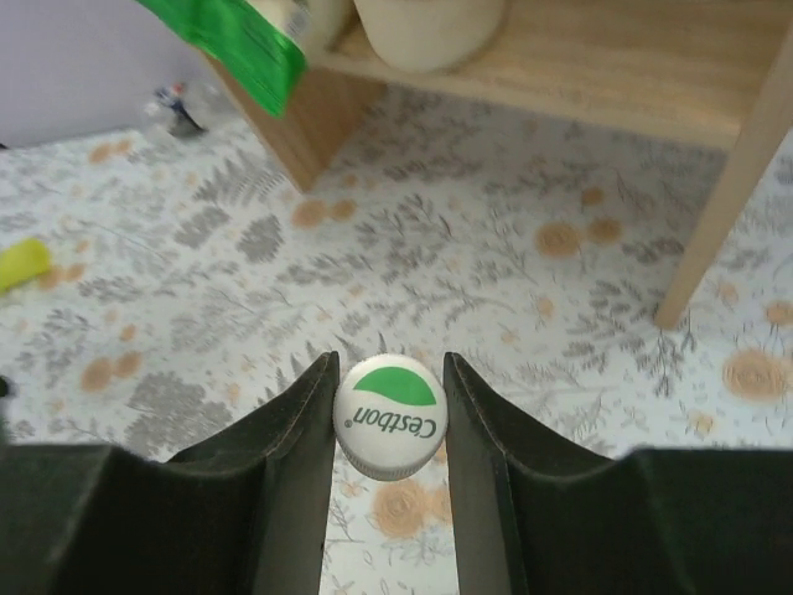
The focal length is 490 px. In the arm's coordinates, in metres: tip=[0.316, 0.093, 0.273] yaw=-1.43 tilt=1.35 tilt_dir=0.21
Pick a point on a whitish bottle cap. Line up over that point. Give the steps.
Whitish bottle cap: at (389, 408)
Going straight down, the gripper lands at: (392, 365)
Gap right in the image ≈ 0.005 m
Gap up in the image ≈ -0.018 m
Image right, in the arm's axes = (cos(yaw), sin(yaw)) = (cos(-1.43), sin(-1.43)) = (0.140, -0.990)
Image up, in the arm's axes = (-sin(yaw), cos(yaw)) = (0.990, 0.140)
Move = gap right × image right + gap up × image up = 0.005 × (0.140, -0.990) + (-0.018) × (0.990, 0.140) = (-0.017, -0.007) m
New position = tip + move = (0.316, 0.093) + (-0.017, -0.007) = (0.299, 0.086) m
Length of the move = √((-0.017)² + (-0.007)²) = 0.018 m
Lined up to begin with (within 0.02 m)? 0.018 < 0.02, so yes
